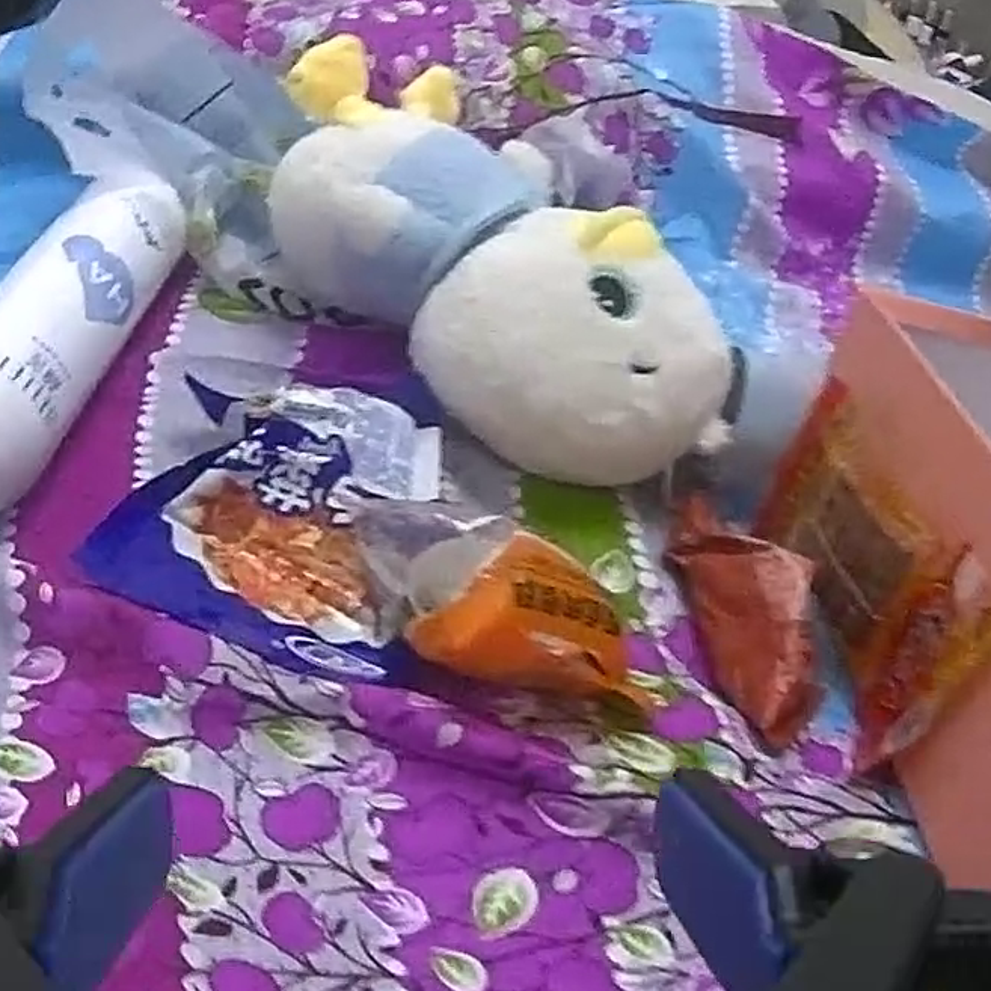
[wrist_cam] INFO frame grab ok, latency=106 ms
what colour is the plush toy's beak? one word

Yellow

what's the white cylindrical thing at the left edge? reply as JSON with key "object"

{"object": "bottle"}

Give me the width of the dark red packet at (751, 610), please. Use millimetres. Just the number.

50

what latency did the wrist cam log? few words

106 ms

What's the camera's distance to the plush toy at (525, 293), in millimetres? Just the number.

438

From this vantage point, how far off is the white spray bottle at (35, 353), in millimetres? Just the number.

392

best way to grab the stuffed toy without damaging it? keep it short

Gentle, wide grip around the body

